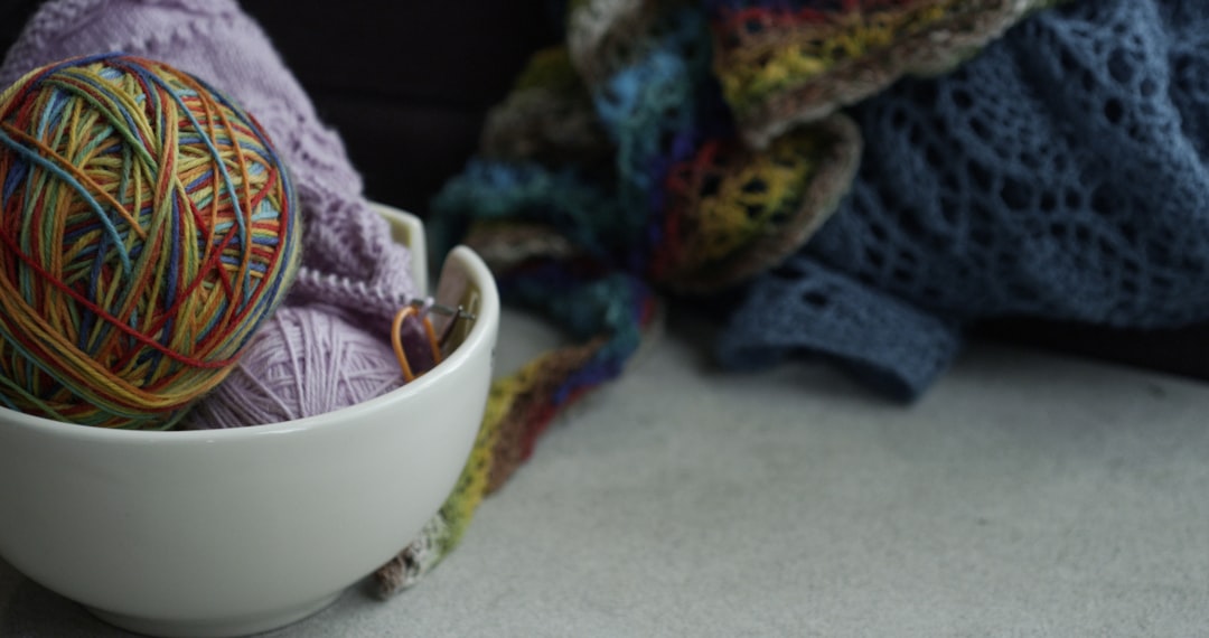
I want to know how far the lavender yarn ball near <300, 371> is from the camera.
A: 0.334m
B: 0.515m
Answer:
B
